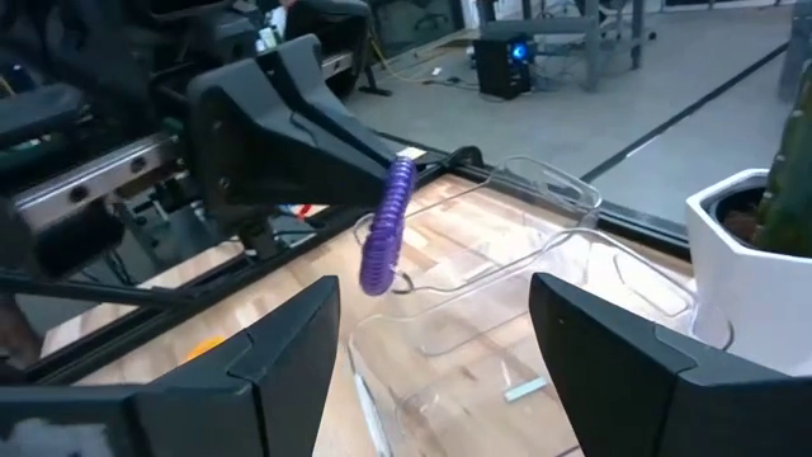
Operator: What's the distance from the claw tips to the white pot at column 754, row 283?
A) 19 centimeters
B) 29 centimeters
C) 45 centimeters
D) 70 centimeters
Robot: B) 29 centimeters
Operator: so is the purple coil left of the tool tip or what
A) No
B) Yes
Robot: B) Yes
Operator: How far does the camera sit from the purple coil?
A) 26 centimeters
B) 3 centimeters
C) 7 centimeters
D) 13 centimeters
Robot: D) 13 centimeters
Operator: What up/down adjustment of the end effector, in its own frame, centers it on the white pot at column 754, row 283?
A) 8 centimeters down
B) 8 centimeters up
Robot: A) 8 centimeters down
